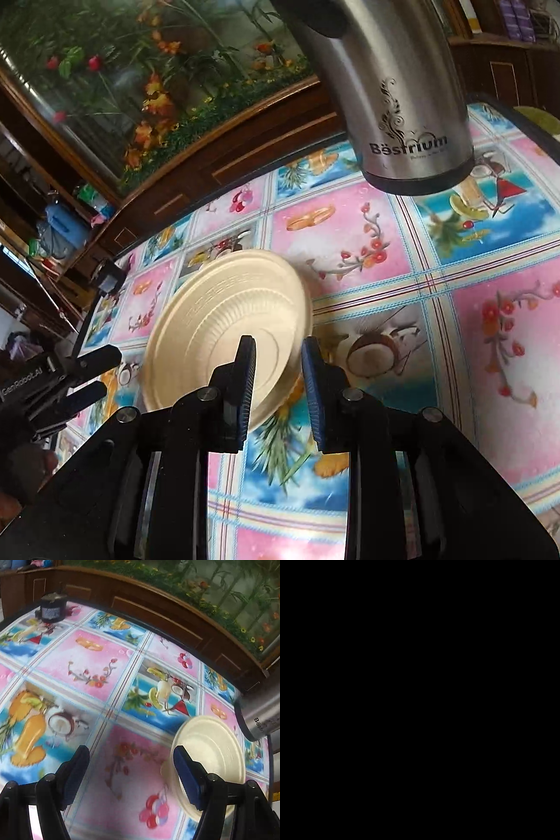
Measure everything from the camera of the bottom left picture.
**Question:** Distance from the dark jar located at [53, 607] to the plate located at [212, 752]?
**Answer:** 15.6 inches

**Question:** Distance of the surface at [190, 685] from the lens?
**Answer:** 11.1 inches

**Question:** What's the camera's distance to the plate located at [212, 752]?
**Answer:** 8.6 inches

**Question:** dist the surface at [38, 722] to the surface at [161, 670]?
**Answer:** 8.6 inches

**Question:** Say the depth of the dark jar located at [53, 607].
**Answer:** 8.4 inches

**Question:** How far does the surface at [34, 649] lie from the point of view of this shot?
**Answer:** 7.6 inches

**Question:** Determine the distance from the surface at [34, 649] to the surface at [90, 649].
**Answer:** 4.0 inches

